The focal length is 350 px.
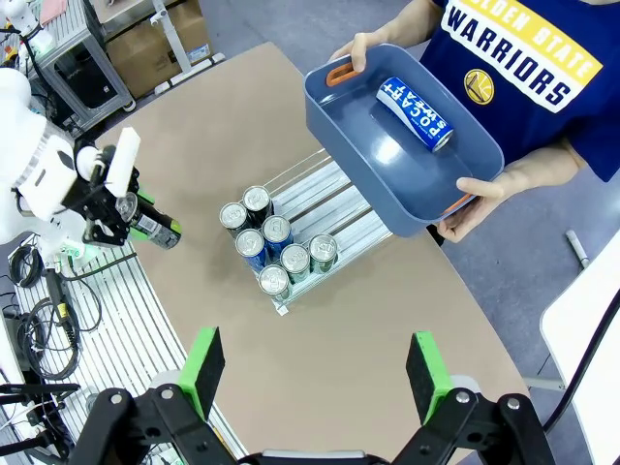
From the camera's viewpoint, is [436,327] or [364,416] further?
[436,327]

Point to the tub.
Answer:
(341,125)

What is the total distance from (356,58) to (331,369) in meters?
0.58

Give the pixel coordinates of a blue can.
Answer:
(416, 115)

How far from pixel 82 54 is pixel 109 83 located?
0.46 meters

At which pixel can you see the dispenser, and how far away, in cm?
(331, 190), 78.4 cm

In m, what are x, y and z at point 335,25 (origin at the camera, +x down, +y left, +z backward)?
(-1.431, -0.177, -2.011)

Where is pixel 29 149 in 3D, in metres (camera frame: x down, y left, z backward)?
(-0.096, 0.294, -0.274)

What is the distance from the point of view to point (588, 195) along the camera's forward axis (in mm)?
1742

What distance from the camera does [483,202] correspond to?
468 mm

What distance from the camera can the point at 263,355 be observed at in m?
0.70

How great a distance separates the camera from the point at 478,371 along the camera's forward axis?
0.68 m

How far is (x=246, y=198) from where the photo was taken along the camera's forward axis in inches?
25.86

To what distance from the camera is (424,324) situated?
708 mm

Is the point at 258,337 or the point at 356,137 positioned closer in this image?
the point at 356,137

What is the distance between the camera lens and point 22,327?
2.643ft

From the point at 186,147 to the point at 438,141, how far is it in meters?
0.61

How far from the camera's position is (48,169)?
290mm

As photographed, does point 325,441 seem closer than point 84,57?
Yes

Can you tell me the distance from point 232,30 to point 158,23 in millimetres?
594
